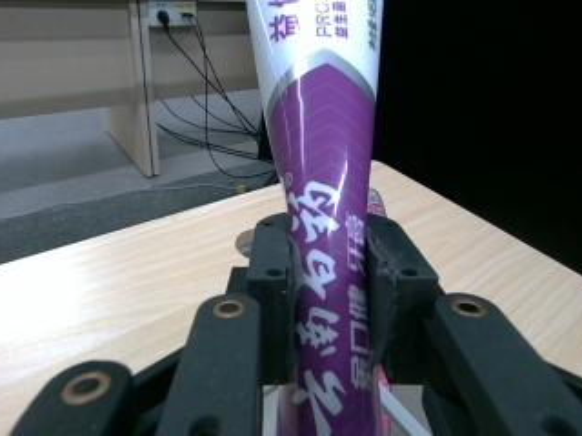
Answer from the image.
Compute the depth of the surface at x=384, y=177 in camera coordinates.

526 mm

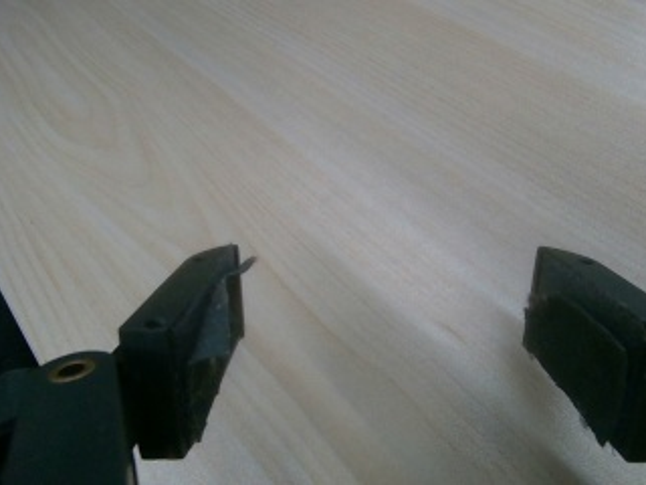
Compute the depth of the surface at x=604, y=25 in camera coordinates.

154 mm

